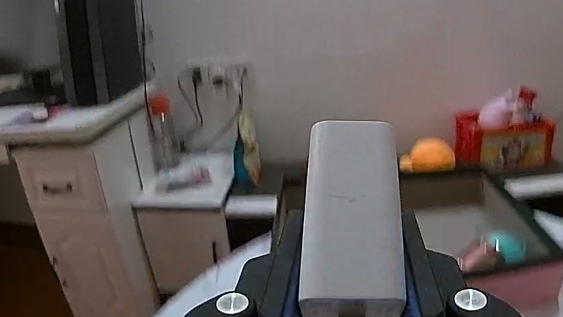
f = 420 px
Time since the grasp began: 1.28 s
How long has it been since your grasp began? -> 1.28 s
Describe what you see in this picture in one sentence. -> A gripper holds a pale rounded rectangular object up in a blurry room, with white cabinets on the left, a plain wall behind, and an open box of items on the right.
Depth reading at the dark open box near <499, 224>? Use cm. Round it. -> Around 48 cm.
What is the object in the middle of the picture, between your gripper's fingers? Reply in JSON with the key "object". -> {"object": "light grey rectangular block with rounded corners"}
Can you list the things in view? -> A pale rectangular object in the gripper, white cabinets, a dark screen, plugs and cables, a bottle with a red top, an open box, an orange round object and a red container.
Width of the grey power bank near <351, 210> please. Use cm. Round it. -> Around 2 cm.
